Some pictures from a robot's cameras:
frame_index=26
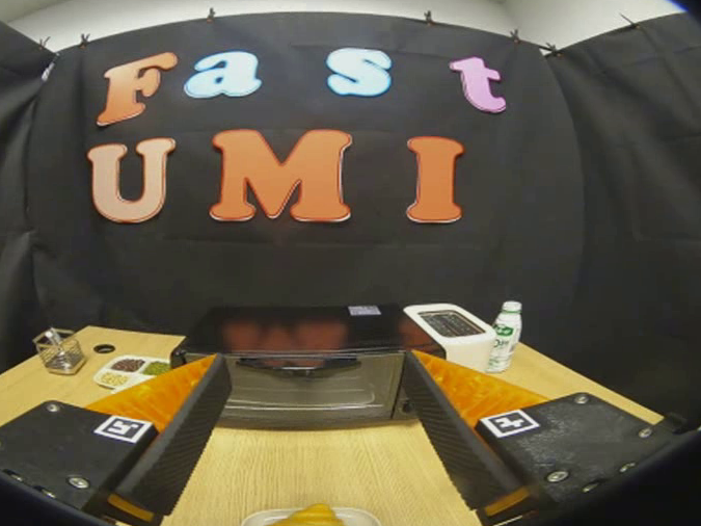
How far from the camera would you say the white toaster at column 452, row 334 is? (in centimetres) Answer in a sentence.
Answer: I'd estimate 53.8 cm.
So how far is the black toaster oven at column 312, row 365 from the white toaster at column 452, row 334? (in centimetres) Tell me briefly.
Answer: 25.2 cm or so.
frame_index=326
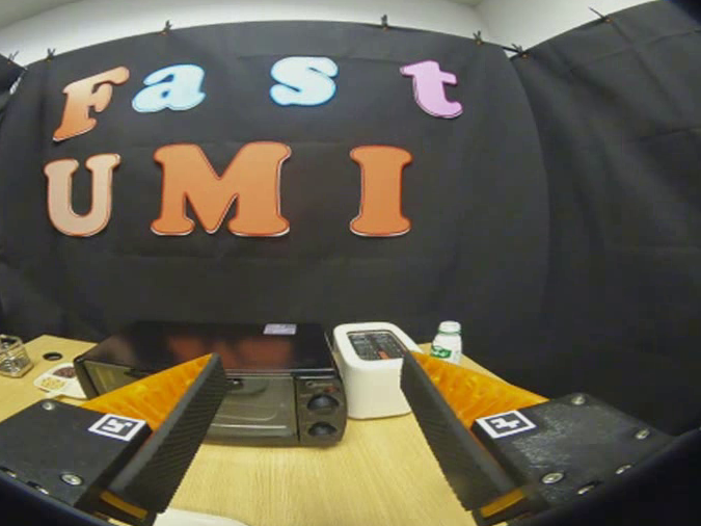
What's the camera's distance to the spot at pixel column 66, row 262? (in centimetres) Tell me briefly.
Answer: Somewhere near 69.3 cm.
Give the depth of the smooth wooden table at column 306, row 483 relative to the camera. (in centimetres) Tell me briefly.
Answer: 34.9 cm or so.
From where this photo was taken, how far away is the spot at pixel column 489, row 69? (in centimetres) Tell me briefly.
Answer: 89.0 cm from the camera.
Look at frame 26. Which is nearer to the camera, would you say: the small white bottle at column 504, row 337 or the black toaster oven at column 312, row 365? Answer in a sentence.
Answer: The black toaster oven is closest.
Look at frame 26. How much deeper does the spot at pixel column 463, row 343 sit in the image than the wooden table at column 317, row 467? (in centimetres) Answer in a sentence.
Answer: The spot at pixel column 463, row 343 sits 13.8 cm further back.
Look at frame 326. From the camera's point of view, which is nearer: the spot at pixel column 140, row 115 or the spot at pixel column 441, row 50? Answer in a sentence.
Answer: The spot at pixel column 140, row 115 is closer to the camera.
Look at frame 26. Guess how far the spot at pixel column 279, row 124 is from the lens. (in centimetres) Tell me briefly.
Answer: Roughly 78.4 cm.
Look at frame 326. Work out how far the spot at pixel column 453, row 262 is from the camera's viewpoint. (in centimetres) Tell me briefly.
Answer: Roughly 89.3 cm.
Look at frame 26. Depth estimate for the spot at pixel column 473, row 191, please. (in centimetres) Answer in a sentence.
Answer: Its depth is about 87.5 cm.
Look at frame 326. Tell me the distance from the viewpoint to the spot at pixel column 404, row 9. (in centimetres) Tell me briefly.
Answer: 95.9 cm, roughly.
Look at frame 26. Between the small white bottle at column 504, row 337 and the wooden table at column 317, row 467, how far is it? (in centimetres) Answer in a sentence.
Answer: It's about 42.2 cm.
